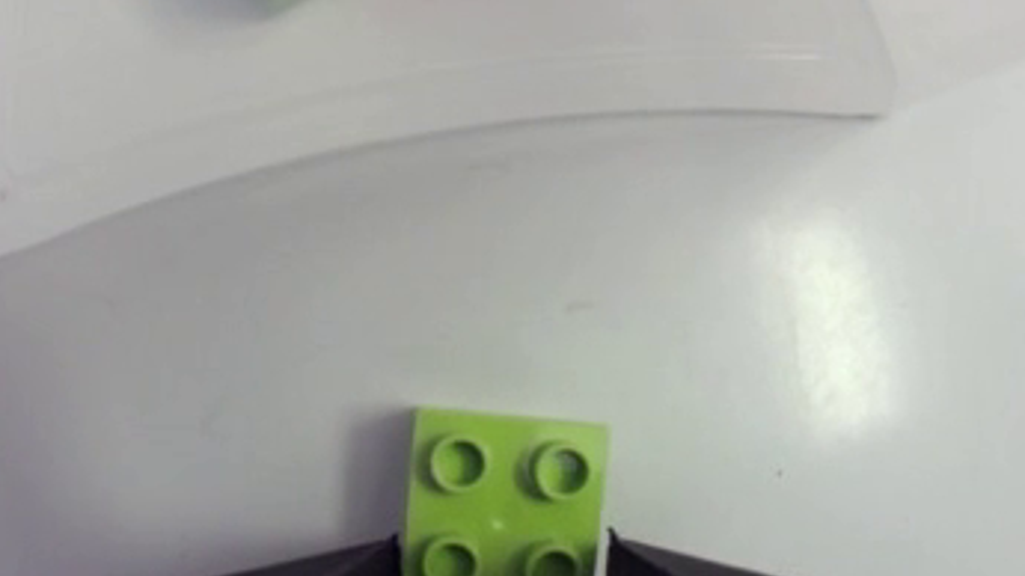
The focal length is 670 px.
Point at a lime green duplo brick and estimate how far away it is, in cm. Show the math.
Pixel: (506, 470)
Edges: (409, 501), (598, 519)
Size in the image = √((598 - 409)² + (519 - 501)²) = 190 px
Real size ≈ 3.0 cm
Distance from the camera = focal length · real size / size in the image = 670 · 3.0 / 190 = 10.6 cm
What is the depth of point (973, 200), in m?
0.14
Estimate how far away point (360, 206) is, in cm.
12.3
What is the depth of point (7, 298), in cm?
11.6
